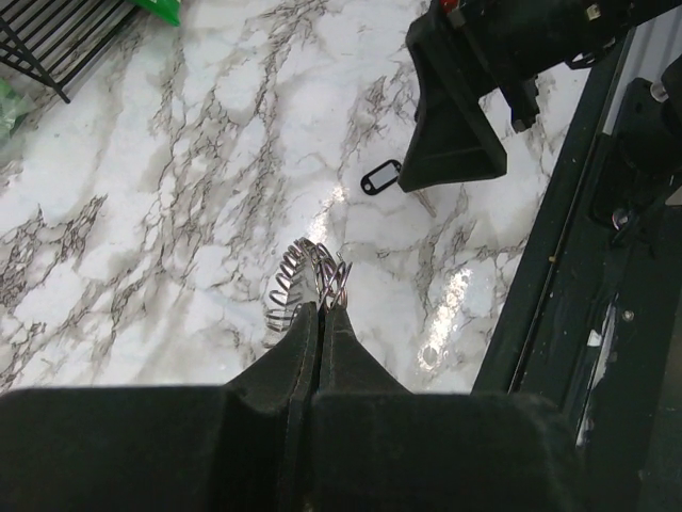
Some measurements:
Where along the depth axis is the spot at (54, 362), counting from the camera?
It's roughly 0.338 meters from the lens.

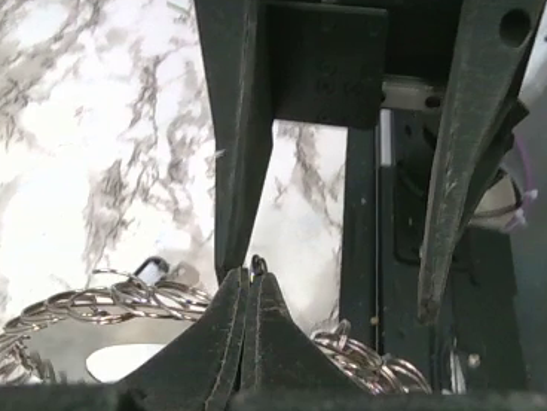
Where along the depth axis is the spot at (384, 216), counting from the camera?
It's roughly 0.540 meters from the lens.

